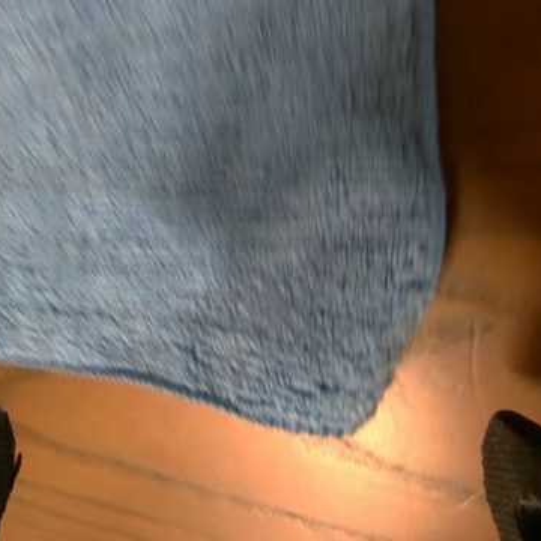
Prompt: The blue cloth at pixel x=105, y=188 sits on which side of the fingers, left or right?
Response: left

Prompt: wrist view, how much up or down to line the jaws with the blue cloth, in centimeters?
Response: up: 3.5 cm

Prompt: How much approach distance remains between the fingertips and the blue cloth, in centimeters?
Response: about 6.1 cm

